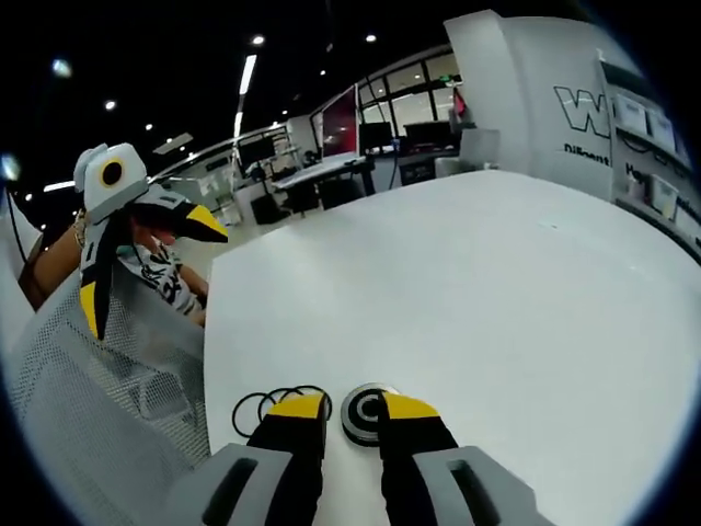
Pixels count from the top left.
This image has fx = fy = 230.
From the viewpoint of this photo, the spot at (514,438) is 97 mm away.
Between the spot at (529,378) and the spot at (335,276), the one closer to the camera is the spot at (529,378).
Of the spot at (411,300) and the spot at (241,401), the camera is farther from the spot at (411,300).
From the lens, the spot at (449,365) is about 163 mm away.
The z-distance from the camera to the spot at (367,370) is 177 mm.
